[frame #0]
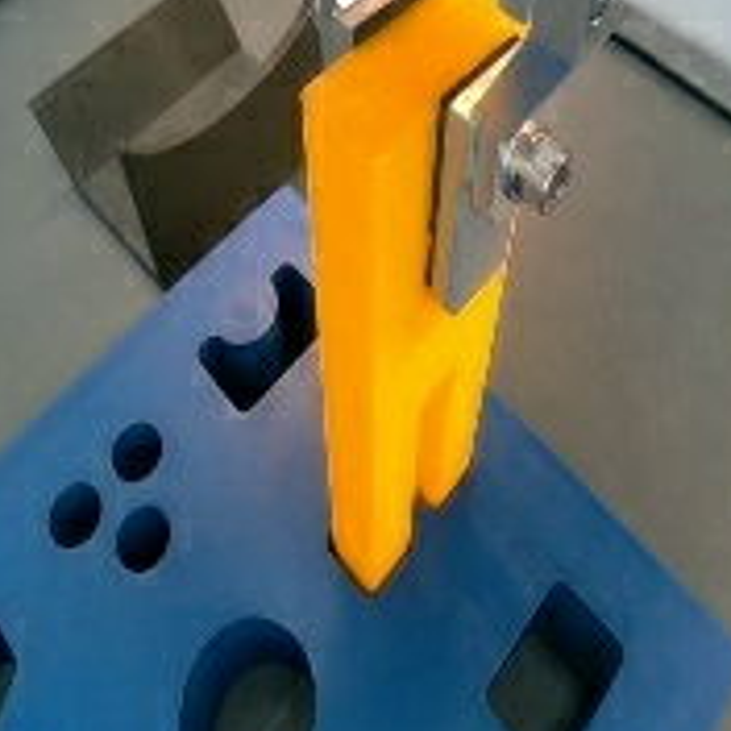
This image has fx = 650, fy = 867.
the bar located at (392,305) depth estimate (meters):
0.14
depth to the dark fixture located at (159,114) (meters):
0.38
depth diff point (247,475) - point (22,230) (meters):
-0.11
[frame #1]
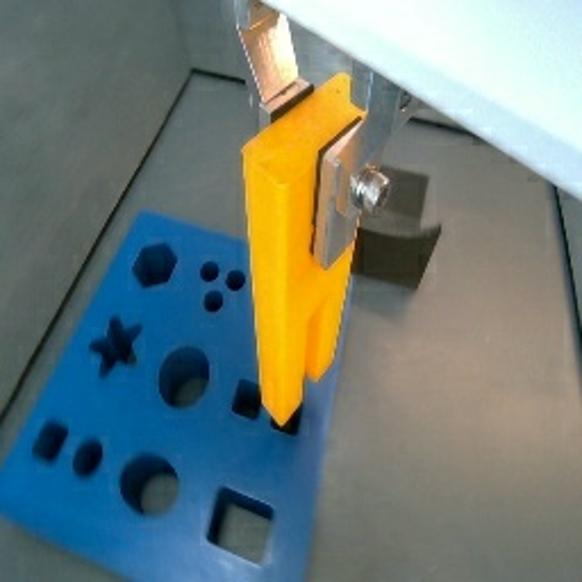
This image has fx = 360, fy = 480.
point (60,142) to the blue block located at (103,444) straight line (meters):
0.26
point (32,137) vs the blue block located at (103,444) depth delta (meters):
0.09
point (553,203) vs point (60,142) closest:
point (60,142)
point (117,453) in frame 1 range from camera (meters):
0.27
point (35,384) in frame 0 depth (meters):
0.31
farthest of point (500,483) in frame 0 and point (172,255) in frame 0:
point (172,255) in frame 0
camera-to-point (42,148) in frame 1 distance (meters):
0.37
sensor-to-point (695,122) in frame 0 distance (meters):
0.39
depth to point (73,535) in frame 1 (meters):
0.24
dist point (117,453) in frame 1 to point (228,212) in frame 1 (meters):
0.25
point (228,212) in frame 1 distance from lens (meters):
0.44
